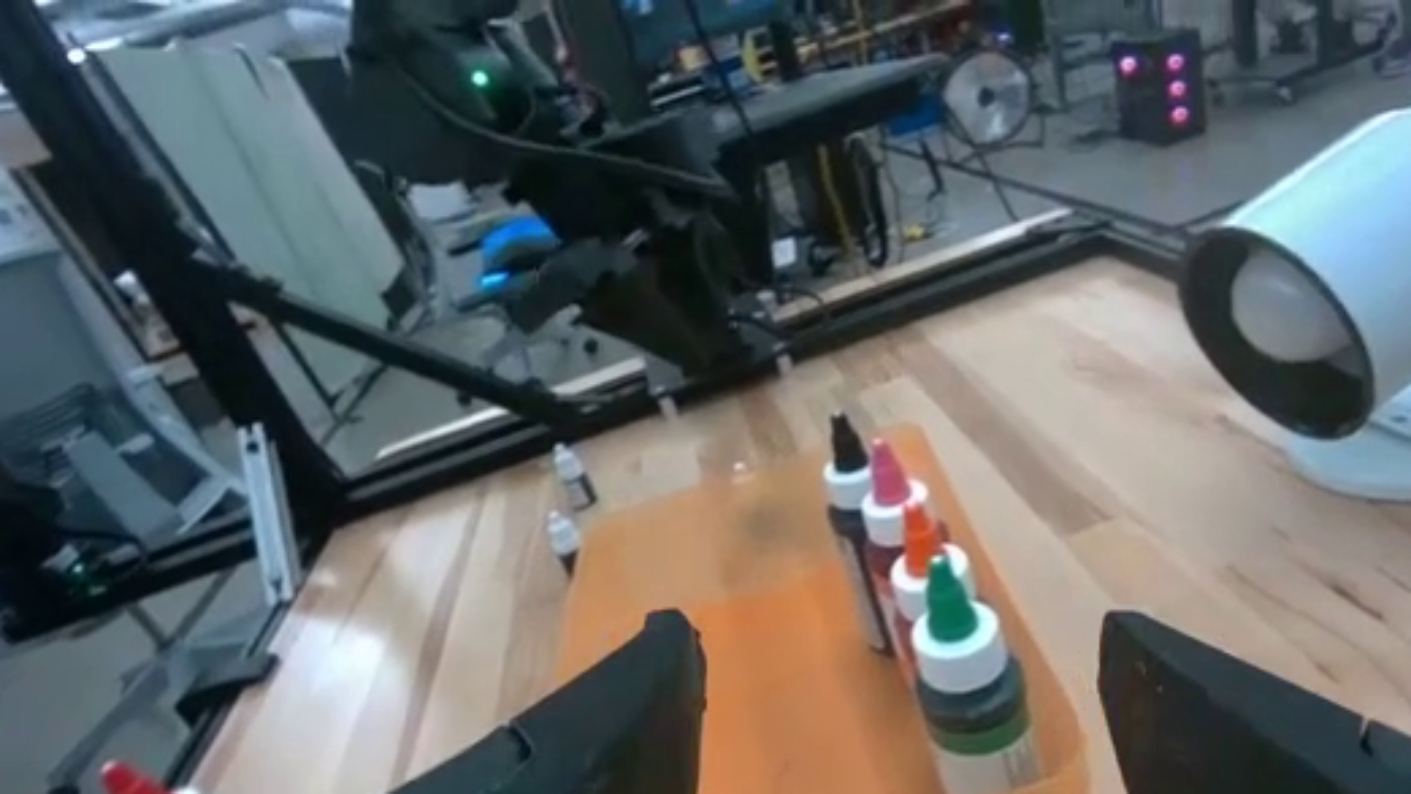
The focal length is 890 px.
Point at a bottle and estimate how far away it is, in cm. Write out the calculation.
Position in the image: (970, 692)
Edge pixels: (918, 689), (1017, 662)
Span in pixels = √((1017 − 918)² + (689 − 662)²) = 103 px
Physical span ≈ 3.2 cm
Distance from the camera = focal length × physical span ÷ span in pixels = 890 × 3.2 ÷ 103 = 27.7 cm
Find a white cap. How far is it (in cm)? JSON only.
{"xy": [881, 537], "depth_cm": 34.1}
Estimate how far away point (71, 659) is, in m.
2.584
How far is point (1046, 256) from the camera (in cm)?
79.3
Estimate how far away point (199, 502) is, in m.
2.116
